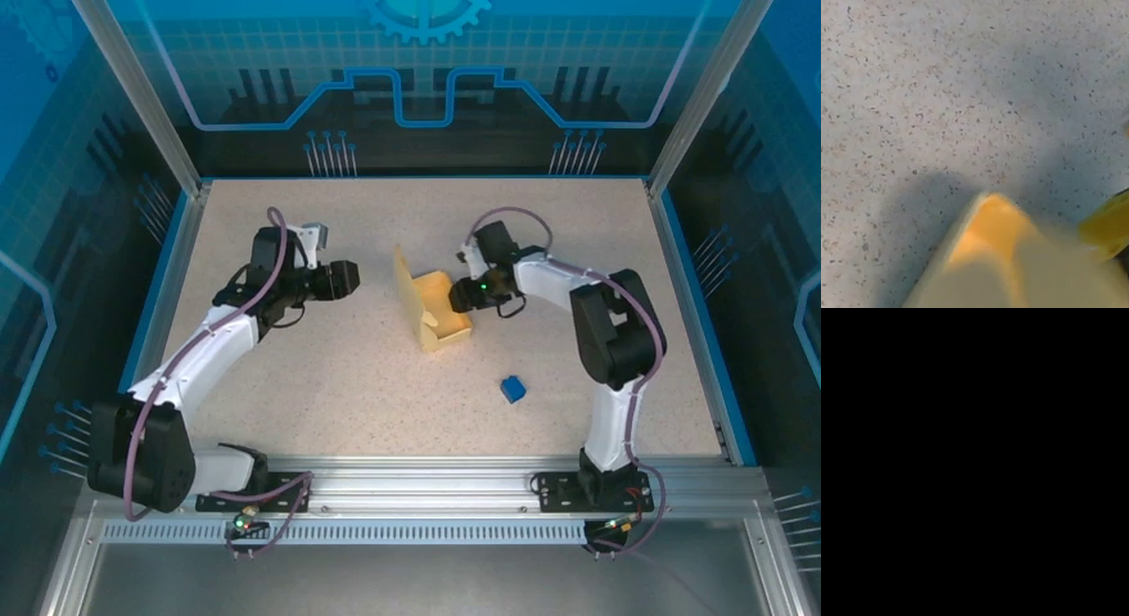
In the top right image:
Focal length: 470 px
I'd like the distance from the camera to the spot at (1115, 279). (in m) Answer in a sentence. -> I'd estimate 0.272 meters.
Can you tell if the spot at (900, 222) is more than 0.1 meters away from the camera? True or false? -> true
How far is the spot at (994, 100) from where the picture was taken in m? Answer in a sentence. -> The camera is 0.374 meters from the spot at (994, 100).
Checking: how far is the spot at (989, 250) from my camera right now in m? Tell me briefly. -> Depth: 0.312 meters.
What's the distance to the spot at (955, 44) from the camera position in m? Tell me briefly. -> About 0.377 meters.
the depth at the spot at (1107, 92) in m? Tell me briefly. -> Roughly 0.452 meters.
